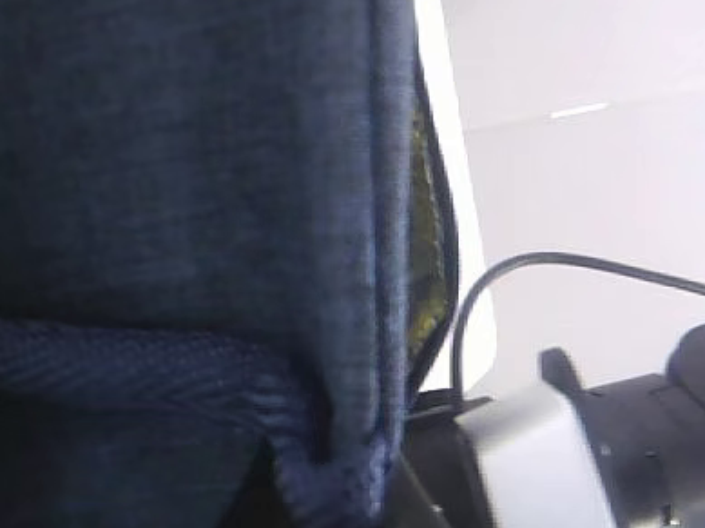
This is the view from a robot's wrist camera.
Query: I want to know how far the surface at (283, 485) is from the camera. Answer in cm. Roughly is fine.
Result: 10 cm
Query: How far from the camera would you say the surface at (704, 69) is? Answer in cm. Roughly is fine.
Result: 80 cm
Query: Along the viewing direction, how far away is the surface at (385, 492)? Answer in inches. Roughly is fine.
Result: 4 in
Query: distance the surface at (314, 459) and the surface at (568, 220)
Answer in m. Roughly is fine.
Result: 0.80 m
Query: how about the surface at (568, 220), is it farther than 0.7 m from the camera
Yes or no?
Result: Yes
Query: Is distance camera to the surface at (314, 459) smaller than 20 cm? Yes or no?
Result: Yes
